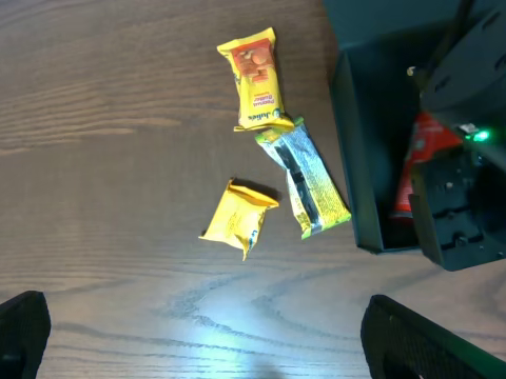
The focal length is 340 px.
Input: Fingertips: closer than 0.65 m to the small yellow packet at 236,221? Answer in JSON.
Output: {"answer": true}
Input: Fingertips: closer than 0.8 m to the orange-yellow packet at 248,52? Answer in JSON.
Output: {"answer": true}
